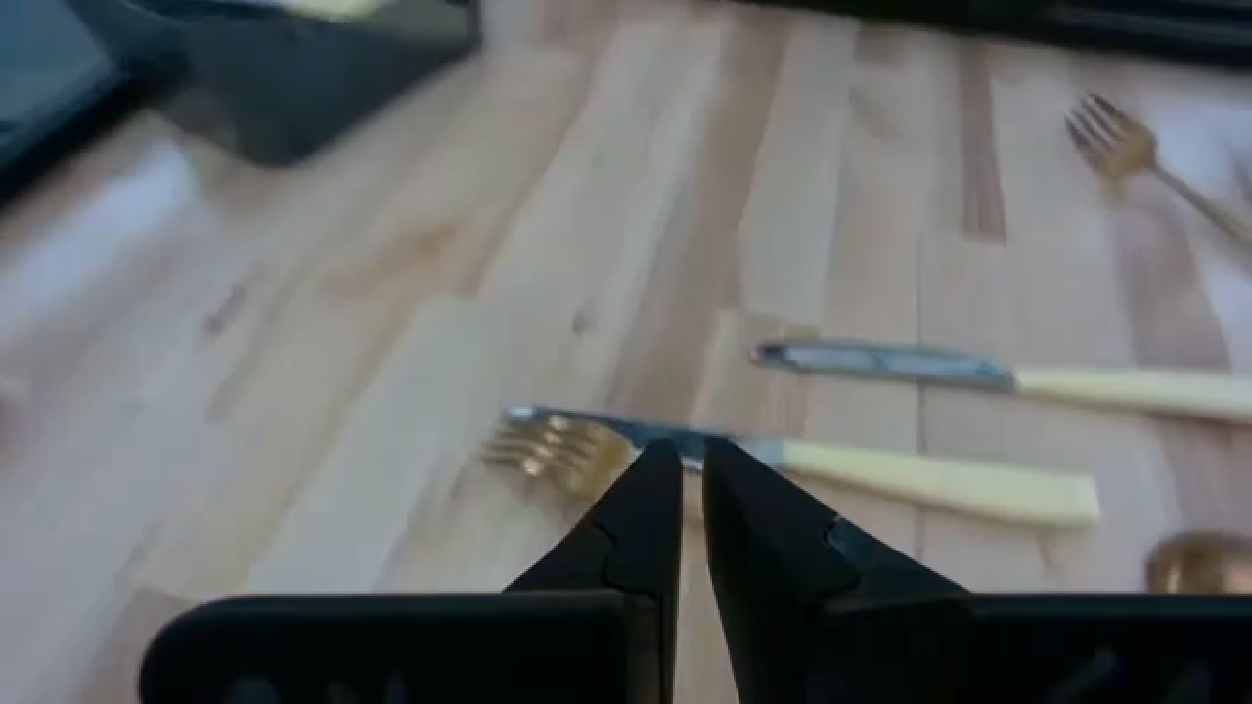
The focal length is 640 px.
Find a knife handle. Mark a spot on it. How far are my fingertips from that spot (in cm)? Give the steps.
Where the fingertips would meet: pixel (690, 468), depth ≈ 11.0 cm
Knife handle: pixel (1014, 495), depth ≈ 23.2 cm
Forward = object depth - fingertip depth = 23.2 - 11.0 = 12.2 cm
Right of the fingertips ≈ 13.1 cm
Down from the fingertips ≈ 3.2 cm
Total distance = √(forward² + right² + down²) = √(12.2² + 13.1² + 3.2²) = 18.2 cm
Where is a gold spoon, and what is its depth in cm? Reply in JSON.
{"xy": [1202, 558], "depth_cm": 21.7}
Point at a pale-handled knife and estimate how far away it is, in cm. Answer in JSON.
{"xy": [1202, 394], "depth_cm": 25.7}
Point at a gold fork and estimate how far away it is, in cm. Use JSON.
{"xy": [1116, 139], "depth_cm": 35.7}
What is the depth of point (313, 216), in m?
0.32
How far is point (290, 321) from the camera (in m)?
0.28
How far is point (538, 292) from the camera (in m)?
0.29
